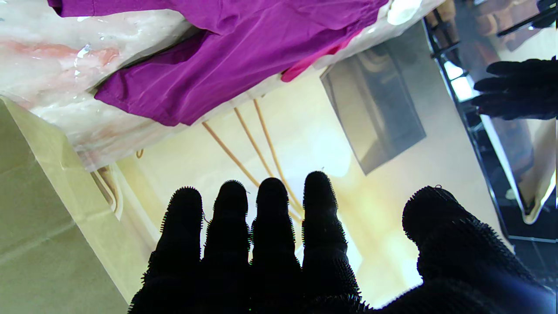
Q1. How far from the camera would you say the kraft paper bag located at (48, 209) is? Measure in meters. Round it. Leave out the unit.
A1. 0.18

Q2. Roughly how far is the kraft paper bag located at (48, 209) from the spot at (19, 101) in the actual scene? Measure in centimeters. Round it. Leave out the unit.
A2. 10

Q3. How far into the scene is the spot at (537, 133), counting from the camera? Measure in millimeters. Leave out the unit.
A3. 1424

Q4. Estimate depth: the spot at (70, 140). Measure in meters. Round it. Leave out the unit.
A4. 0.31

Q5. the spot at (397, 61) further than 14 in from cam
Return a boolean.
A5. True

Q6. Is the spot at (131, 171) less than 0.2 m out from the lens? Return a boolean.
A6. False

